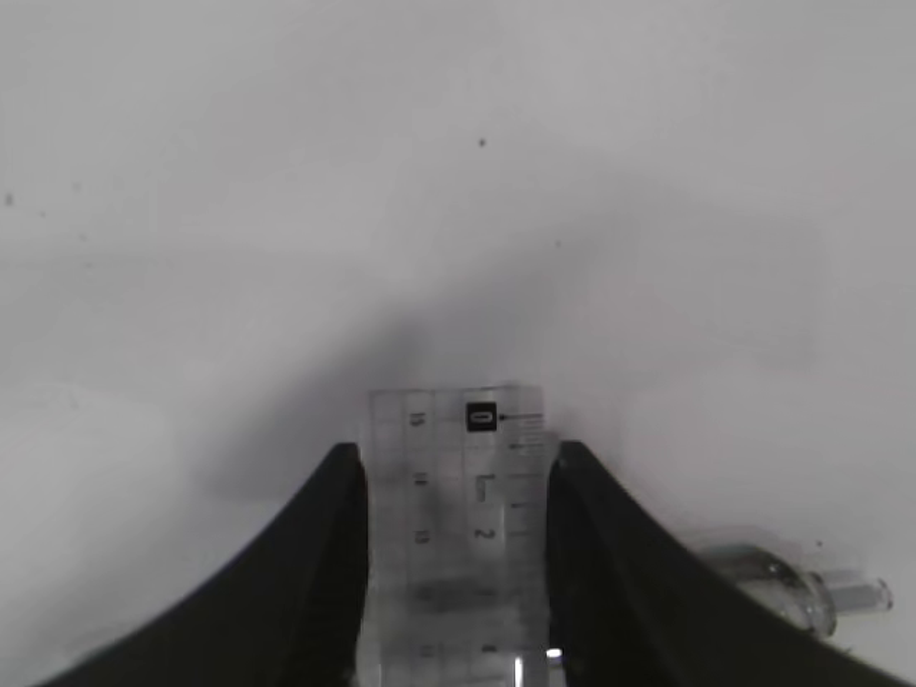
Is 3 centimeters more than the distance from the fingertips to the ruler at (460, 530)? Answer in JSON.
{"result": true}

